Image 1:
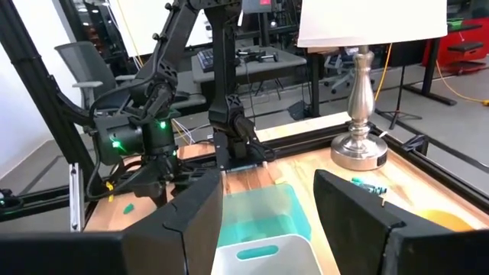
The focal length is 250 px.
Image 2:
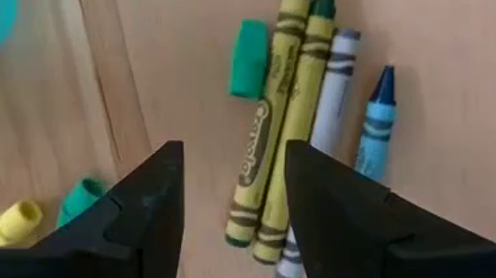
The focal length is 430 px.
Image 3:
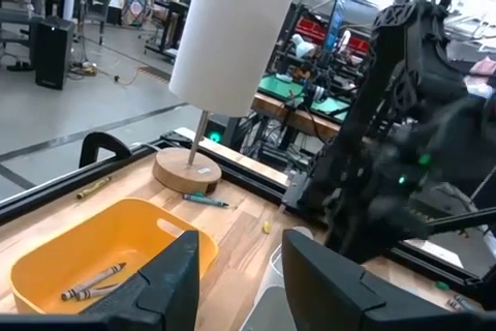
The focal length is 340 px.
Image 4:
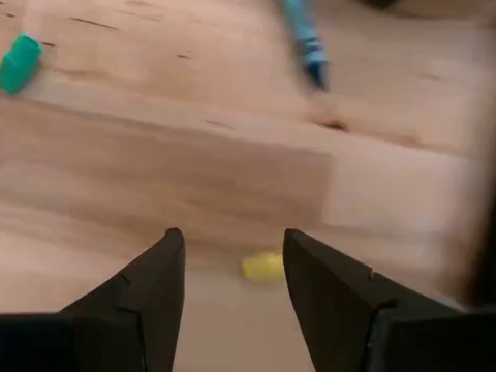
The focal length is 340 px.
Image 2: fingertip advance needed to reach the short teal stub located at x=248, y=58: 30 mm
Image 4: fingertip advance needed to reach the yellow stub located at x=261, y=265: 44 mm
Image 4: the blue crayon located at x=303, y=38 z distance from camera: 154 mm
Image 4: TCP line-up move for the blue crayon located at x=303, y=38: right by 33 mm and up by 65 mm
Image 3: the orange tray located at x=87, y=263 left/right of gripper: left
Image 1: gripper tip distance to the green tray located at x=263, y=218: 388 mm
